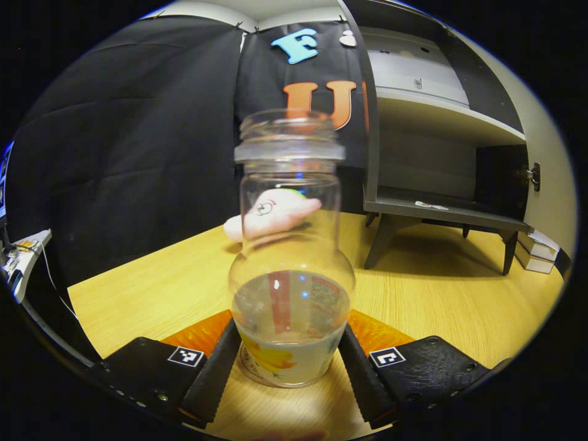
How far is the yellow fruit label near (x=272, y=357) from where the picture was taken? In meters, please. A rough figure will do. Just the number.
0.08

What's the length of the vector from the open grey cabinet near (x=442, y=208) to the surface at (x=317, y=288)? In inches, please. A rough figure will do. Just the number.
12

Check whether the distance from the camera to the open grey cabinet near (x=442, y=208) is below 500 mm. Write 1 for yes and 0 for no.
1

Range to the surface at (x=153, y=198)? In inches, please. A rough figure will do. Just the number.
22

